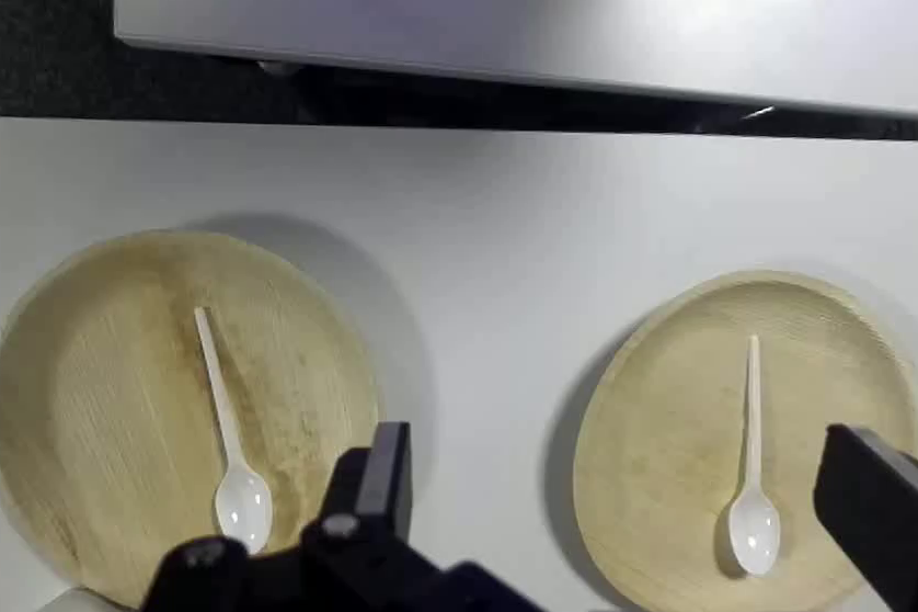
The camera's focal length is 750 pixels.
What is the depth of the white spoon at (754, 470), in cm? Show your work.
Physical span ≈ 16.7 cm
Edge pixels: (754, 335), (754, 575)
Span in the image = 575 - 335 = 240 px
Distance = focal length · physical span / span in the image = 750 · 16.7 / 240 = 52.2 cm
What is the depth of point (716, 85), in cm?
47.6
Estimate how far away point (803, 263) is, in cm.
51.1
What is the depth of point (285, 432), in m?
0.506
